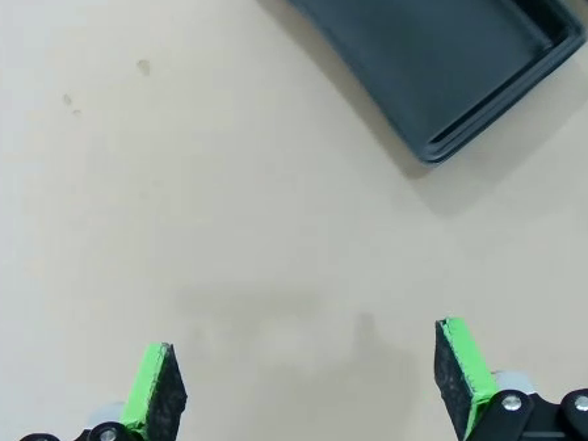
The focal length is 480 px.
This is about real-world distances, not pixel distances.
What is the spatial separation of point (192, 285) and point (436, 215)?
14.5 centimetres

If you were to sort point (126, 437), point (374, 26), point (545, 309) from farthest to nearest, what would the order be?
point (374, 26)
point (545, 309)
point (126, 437)

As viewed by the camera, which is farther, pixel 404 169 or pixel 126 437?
pixel 404 169

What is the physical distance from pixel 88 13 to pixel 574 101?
1.106 feet

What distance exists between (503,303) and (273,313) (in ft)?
0.434

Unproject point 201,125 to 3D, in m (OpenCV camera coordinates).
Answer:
(-0.056, -0.057, 0.277)

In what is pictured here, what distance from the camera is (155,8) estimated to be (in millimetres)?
290

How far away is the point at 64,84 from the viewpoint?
0.289 meters

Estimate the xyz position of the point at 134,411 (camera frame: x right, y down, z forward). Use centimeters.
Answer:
(-3.8, 4.6, 10.3)

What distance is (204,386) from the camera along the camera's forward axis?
0.260 metres

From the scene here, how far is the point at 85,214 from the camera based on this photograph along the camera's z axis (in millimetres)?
277

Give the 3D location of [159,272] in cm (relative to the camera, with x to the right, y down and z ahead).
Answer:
(-7.9, 3.1, 26.9)

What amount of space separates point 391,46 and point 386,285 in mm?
143

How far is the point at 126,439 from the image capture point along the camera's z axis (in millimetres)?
90

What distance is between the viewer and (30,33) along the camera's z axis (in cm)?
29.7

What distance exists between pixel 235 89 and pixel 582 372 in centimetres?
27.7

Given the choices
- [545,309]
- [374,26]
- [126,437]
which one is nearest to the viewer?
[126,437]

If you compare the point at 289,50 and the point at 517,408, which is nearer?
the point at 517,408

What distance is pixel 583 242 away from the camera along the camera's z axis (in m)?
0.253

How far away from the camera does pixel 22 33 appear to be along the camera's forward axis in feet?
0.977

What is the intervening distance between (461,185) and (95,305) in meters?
0.230

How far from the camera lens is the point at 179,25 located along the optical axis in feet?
0.940
